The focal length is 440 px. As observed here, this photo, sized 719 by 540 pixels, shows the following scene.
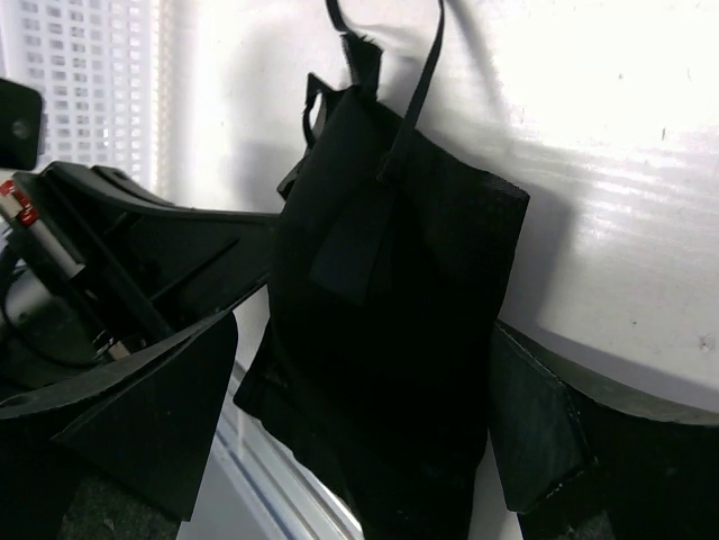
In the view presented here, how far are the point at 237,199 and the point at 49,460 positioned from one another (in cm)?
24.0

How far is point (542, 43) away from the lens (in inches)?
4.88

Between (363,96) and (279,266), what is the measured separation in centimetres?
6.9

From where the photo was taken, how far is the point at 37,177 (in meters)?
0.196

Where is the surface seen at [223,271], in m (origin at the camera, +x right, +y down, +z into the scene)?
(-0.069, 0.002, 0.209)

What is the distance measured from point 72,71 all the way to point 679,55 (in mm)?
382

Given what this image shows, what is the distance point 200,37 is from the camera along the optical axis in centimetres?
30.5

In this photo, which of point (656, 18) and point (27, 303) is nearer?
point (656, 18)

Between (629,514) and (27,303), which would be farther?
(27,303)

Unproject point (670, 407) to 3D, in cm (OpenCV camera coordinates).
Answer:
(5.0, 2.3, 7.2)

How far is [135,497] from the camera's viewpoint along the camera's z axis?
8.8cm

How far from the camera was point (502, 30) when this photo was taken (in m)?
0.133

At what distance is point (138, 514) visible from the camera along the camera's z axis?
8.9 centimetres

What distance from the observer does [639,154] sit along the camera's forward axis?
0.357 feet

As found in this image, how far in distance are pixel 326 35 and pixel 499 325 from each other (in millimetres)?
152

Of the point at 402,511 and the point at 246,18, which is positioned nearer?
the point at 402,511

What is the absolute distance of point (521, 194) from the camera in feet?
0.430

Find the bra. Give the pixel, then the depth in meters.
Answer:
(382, 293), 0.142 meters
